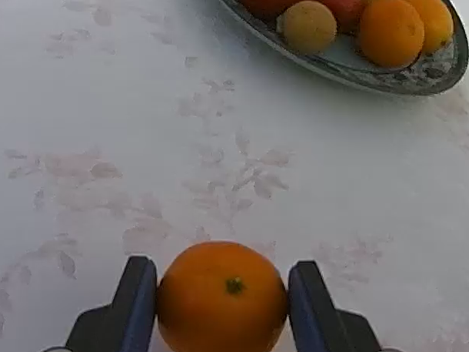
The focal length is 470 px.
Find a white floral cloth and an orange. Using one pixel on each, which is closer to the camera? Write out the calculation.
White floral cloth: pixel (0, 92), depth ≈ 17.1 cm
Orange: pixel (222, 303), depth ≈ 11.0 cm
Comparison: 11.0 < 17.1
Answer: orange
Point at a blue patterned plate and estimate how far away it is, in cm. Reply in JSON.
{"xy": [453, 64], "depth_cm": 24.2}
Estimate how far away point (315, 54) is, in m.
0.22
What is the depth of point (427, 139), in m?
0.22
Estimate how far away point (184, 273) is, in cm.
11.5
